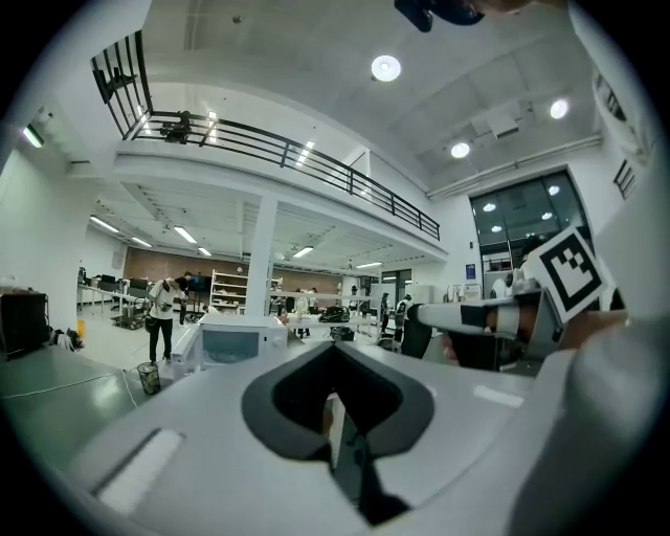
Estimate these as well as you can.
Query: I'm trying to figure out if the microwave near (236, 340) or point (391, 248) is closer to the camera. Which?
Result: It's the microwave near (236, 340).
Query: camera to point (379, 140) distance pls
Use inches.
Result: Maybe 129 inches.
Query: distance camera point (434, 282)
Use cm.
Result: Roughly 469 centimeters from the viewpoint.
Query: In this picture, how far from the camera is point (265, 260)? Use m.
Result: Somewhere near 1.72 meters.
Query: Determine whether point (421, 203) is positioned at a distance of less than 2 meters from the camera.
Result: no
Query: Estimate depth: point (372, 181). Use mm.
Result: Maybe 3049 millimeters.
